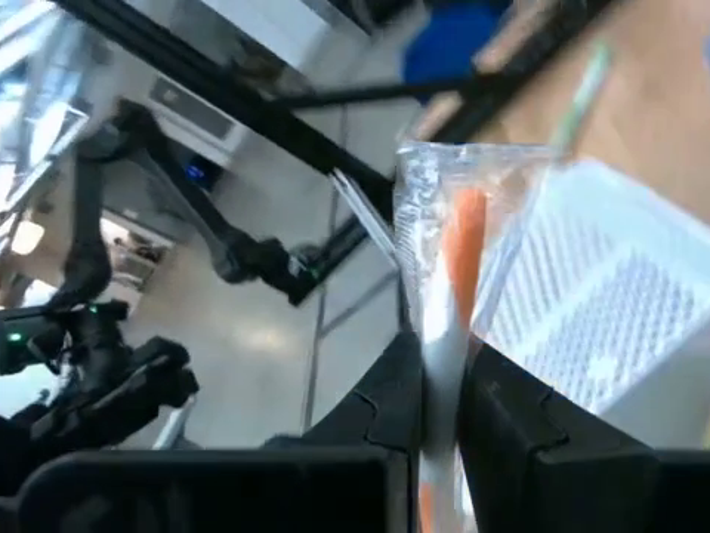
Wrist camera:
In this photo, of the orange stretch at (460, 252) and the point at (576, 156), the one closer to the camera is the orange stretch at (460, 252).
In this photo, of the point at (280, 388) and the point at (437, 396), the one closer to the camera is the point at (437, 396).
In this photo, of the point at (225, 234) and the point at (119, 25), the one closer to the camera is the point at (119, 25).
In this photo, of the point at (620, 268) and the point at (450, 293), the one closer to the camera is the point at (450, 293).
